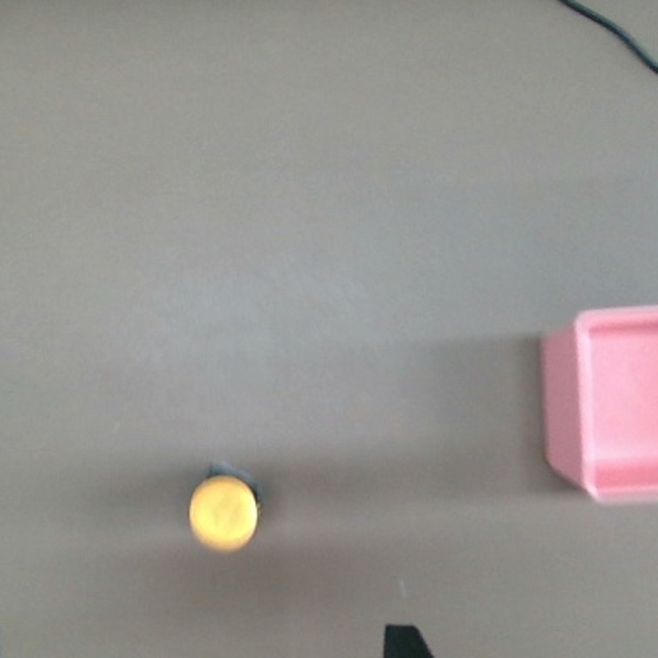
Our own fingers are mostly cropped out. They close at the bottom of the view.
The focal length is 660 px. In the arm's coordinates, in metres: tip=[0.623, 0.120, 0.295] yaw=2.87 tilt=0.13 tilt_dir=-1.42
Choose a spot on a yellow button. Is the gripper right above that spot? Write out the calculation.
Yellow button: at (224, 511)
Where the gripper would land: (238, 507)
Error right in the picture ≈ -0.009 m
Error up in the picture ≈ -0.002 m
Picture right, in the arm's axes = (cos(yaw), sin(yaw)) = (cos(2.87), sin(2.87)) = (-0.963, 0.268)
Picture up, in the arm's axes = (-sin(yaw), cos(yaw)) = (-0.268, -0.963)
Move = error right · picture right + error up · picture up = -0.009 · (-0.963, 0.268) + (-0.002) · (-0.268, -0.963) = (0.009, 0.000) m
Goal = tip + move = (0.623, 0.120) + (0.009, 0.000) = (0.632, 0.120) m
Distance to move = √(0.009² + 0.000²) = 0.009 m
Lined up (within 0.02 m)? 0.009 < 0.02, so yes
